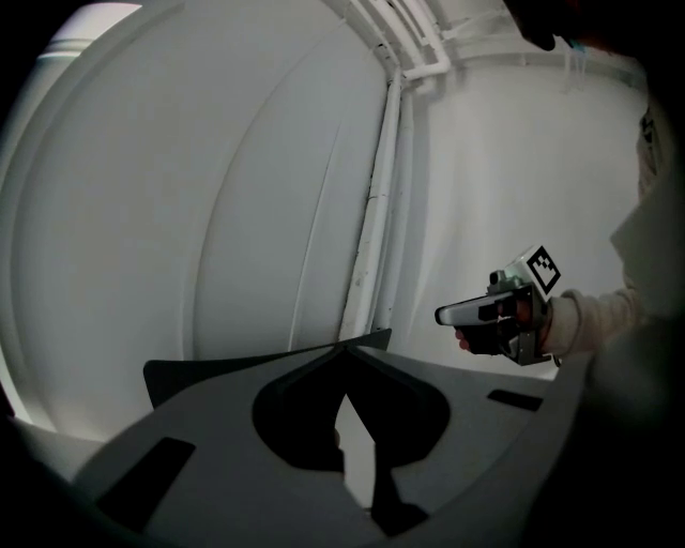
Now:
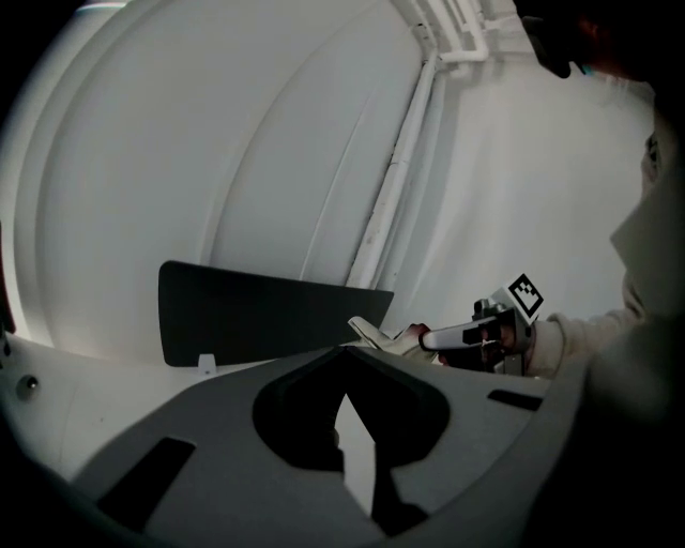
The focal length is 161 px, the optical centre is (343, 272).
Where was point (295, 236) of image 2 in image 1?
[279, 296]
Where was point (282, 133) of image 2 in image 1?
[247, 188]
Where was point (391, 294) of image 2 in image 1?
[388, 331]
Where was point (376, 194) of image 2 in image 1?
[358, 231]
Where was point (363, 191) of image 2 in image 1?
[345, 232]
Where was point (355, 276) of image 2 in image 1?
[349, 321]
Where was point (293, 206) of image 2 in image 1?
[271, 266]
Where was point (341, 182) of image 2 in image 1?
[321, 228]
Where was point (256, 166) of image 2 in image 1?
[223, 231]
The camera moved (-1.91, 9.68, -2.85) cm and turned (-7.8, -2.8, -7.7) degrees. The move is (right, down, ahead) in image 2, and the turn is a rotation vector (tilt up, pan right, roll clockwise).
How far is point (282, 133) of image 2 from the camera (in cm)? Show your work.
In image 1: (247, 188)
Lens distortion: too large to triangulate
Estimated depth ≈ 33.5 cm
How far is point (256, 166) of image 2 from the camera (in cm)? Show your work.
In image 1: (223, 231)
Lens distortion: too large to triangulate
Estimated depth ≈ 33.2 cm
